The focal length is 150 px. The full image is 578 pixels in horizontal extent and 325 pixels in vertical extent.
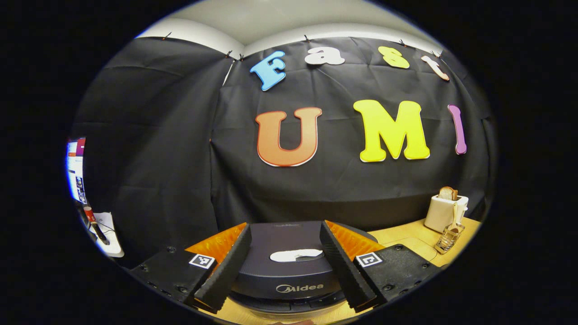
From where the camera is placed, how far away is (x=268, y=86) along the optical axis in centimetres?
66.1

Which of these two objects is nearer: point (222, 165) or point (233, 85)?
point (222, 165)

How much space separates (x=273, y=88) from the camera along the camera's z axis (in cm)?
65.2

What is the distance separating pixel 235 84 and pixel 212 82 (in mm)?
158

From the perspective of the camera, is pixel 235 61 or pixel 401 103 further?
pixel 235 61

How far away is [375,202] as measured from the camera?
0.467 meters

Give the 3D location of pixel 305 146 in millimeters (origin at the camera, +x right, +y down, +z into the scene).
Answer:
(71, -82, 561)

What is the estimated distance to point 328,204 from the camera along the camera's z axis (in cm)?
51.5

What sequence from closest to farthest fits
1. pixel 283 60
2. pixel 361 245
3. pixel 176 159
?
pixel 361 245
pixel 176 159
pixel 283 60

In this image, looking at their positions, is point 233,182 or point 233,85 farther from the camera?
point 233,85

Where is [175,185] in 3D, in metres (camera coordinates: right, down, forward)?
(-0.521, 0.112, 0.510)

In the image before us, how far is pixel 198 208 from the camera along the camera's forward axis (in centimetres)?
57.7

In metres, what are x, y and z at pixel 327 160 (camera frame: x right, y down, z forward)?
(0.152, -0.018, 0.533)

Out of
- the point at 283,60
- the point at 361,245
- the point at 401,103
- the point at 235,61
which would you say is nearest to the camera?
the point at 361,245

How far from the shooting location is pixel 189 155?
0.579 m

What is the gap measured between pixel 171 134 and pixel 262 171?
19.70 inches

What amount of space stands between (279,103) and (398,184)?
668 mm

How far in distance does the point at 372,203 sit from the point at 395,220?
0.589 ft

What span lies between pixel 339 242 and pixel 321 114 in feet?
1.856

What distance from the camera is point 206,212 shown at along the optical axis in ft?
1.977

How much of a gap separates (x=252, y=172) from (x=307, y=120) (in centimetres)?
34.0

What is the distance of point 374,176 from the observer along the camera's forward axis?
1.560 feet

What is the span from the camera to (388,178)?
0.456 m
